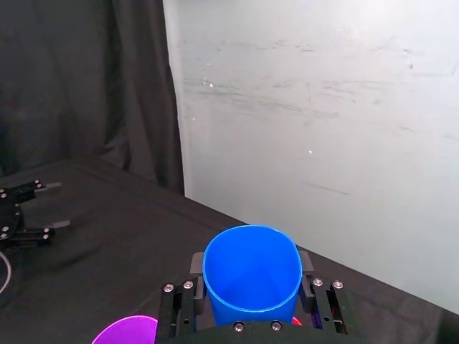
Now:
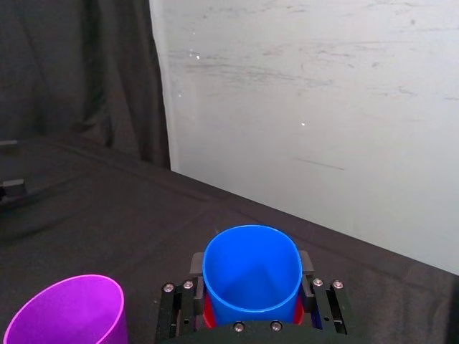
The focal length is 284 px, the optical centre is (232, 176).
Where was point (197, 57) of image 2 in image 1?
[211, 85]
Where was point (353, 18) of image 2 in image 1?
[356, 60]
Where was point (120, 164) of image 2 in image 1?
[141, 191]
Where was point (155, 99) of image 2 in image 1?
[171, 123]
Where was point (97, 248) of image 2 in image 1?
[128, 277]
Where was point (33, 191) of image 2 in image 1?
[66, 219]
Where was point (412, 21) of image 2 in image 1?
[410, 66]
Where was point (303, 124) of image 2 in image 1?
[310, 151]
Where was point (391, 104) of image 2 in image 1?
[392, 138]
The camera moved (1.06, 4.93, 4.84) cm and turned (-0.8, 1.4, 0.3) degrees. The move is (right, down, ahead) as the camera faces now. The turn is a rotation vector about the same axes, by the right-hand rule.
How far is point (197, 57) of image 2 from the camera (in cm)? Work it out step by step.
Match in image 1: (211, 85)
Lens distortion: small
With the camera's turn undone = (211, 85) rotated by (0.8, -1.4, -0.3) degrees = (203, 81)
Disparity in y = 81 - 57 = 24 px
Pixels from centre = 81 - 176 = -95 px
Depth = (focal length * move down - pixels from centre * move ahead) / disparity = (284 * 4.93 - (-95) * 4.84) / 24 = (1400.12 - (-459.8)) / 24 = 1859.92 / 24 = 77.5 cm
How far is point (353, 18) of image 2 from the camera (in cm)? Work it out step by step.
Match in image 1: (356, 60)
Lens distortion: small
With the camera's turn undone = (356, 60) rotated by (0.8, -1.4, -0.3) degrees = (348, 56)
Disparity in y = 56 - 18 = 38 px
Pixels from centre = 56 - 176 = -120 px
Depth = (focal length * move down - pixels from centre * move ahead) / disparity = (284 * 4.93 - (-120) * 4.84) / 38 = (1400.12 - (-580.8)) / 38 = 1980.92 / 38 = 52.1 cm
